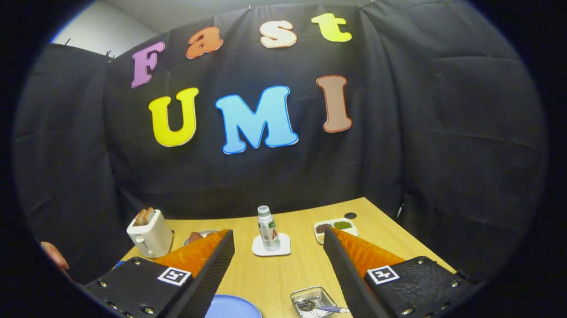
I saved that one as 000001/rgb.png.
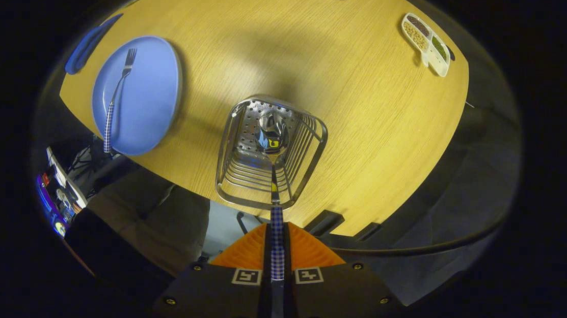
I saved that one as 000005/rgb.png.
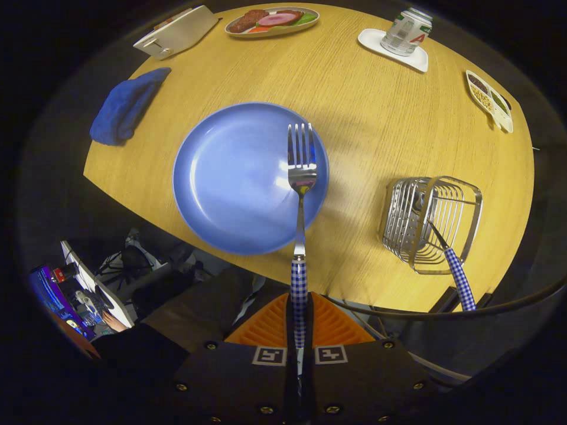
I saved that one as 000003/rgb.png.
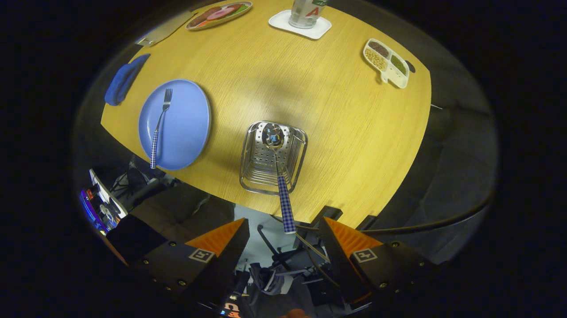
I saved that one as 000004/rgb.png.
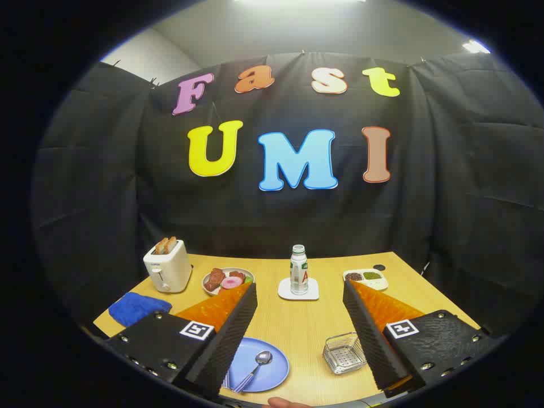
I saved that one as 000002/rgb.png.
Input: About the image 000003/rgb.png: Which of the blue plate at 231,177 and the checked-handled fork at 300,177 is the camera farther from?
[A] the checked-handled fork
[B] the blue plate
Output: B
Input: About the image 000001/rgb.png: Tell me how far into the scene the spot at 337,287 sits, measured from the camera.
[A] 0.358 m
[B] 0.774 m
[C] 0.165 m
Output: A
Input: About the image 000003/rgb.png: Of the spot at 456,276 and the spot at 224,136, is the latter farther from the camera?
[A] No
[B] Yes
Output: B
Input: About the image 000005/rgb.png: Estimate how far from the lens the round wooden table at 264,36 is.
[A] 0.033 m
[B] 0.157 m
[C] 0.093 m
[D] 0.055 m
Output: B
